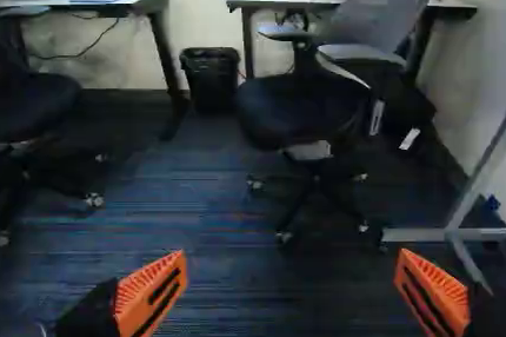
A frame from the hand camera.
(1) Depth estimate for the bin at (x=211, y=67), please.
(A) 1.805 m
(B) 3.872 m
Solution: (A)
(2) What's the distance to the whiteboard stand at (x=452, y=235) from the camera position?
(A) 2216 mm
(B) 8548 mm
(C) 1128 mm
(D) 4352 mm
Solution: (C)
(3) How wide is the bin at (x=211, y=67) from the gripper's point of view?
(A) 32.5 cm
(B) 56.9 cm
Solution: (A)
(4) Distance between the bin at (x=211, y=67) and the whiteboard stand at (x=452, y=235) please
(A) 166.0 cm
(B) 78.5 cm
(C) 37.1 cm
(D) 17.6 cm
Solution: (A)
